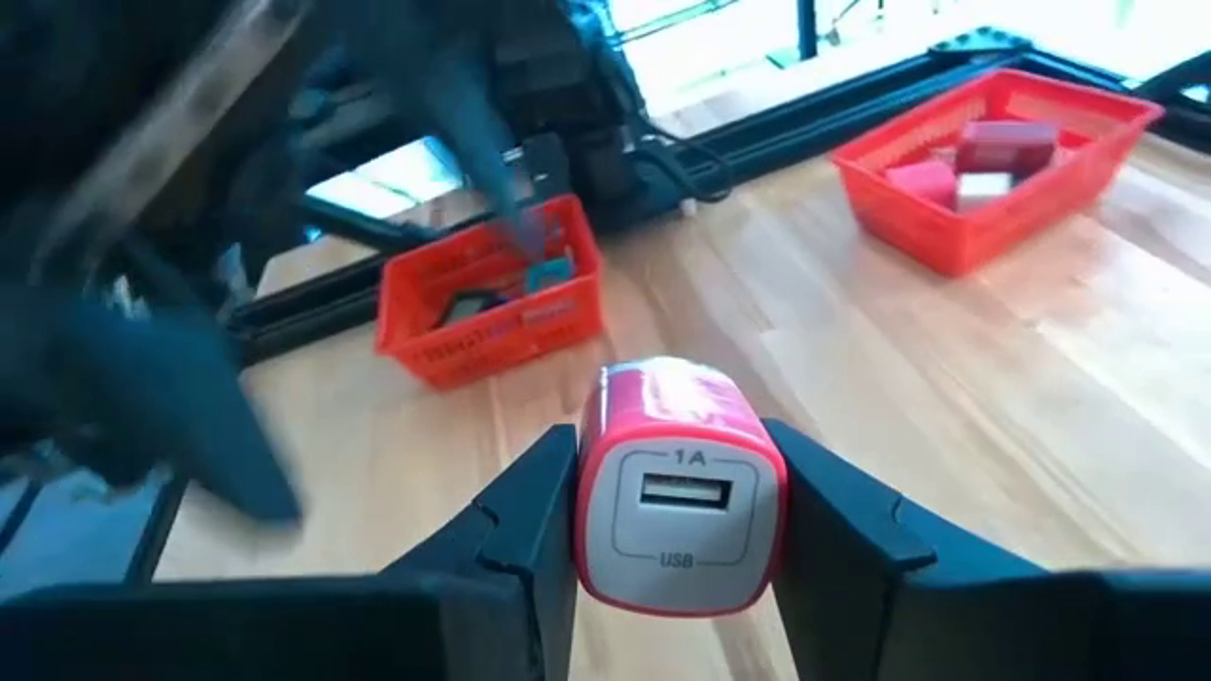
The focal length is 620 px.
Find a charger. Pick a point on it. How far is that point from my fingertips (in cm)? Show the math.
Where the fingertips would meet: at (678, 445), depth ≈ 10.9 cm
Charger: at (684, 466), depth ≈ 8.5 cm
Ahead = object depth - fingertip depth = 8.5 - 10.9 = -2.4 cm
Right of the fingertips ≈ -0.2 cm
Down from the fingertips ≈ -0.1 cm
Straight-line distance = √(ahead² + right² + down²) = √((-2.4)² + (-0.2)² + (-0.1)²) = 2.4 cm
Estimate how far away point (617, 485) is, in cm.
8.5
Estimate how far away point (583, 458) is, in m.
0.088
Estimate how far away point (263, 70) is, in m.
0.125
